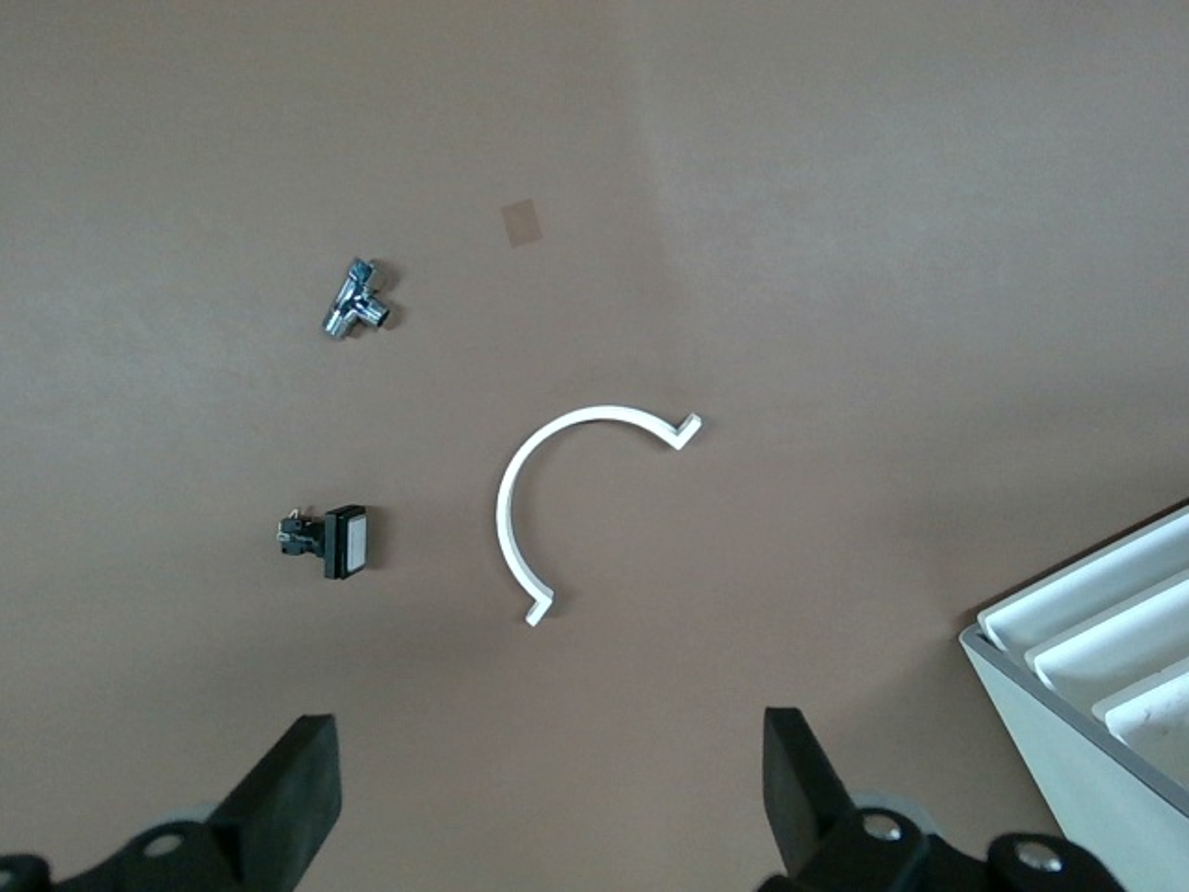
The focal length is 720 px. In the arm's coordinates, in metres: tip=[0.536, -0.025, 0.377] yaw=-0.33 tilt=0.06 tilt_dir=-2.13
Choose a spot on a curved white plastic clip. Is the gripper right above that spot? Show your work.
Curved white plastic clip: at (601, 413)
Where the gripper would land: (593, 463)
Gap right in the image ≈ 0.007 m
Gap up in the image ≈ 0.038 m
Image right, in the arm's axes = (cos(yaw), sin(yaw)) = (cos(-0.33), sin(-0.33)) = (0.946, -0.324)
Image up, in the arm's axes = (-sin(yaw), cos(yaw)) = (0.324, 0.946)
Move = gap right × image right + gap up × image up = 0.007 × (0.946, -0.324) + 0.038 × (0.324, 0.946) = (0.019, 0.034) m
Goal = tip + move = (0.536, -0.025) + (0.019, 0.034) = (0.555, 0.009) m
Length of the move = √(0.019² + 0.034²) = 0.039 m
Lined up (within 0.02 m)? 0.039 ≥ 0.02, so no
